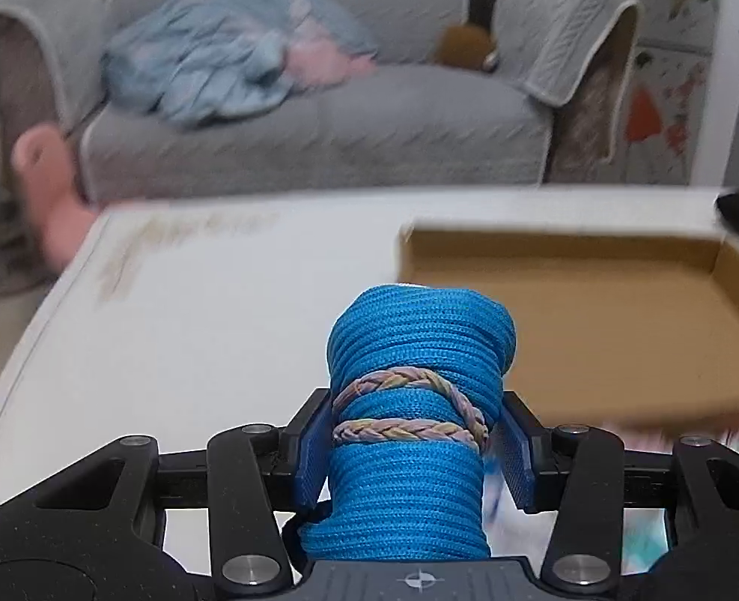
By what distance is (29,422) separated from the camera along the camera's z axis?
1.114 feet

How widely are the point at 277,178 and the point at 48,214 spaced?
537mm

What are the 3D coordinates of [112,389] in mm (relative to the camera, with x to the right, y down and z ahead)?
(-187, 65, 373)

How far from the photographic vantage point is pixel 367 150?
1284 millimetres

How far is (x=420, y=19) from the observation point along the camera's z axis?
1.66 m

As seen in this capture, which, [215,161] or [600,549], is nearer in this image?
[600,549]

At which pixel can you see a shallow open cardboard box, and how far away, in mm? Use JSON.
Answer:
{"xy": [615, 321], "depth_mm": 435}

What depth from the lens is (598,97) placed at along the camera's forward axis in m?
1.34

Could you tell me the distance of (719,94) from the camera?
153.1 cm

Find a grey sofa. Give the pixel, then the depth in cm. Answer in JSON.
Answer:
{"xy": [310, 91], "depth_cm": 139.3}

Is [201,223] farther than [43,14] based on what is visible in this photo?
No

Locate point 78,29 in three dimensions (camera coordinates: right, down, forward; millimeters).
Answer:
(-771, -683, 1186)

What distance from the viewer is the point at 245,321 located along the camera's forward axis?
448mm

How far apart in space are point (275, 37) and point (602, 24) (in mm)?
846

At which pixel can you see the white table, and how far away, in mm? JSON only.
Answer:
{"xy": [196, 308], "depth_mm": 462}

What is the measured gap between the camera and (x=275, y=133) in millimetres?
1242

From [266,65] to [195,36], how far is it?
0.792 ft

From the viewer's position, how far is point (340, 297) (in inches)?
18.75

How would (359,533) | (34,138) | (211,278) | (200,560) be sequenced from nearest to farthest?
(359,533) → (200,560) → (211,278) → (34,138)

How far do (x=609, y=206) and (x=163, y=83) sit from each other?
109.7 centimetres
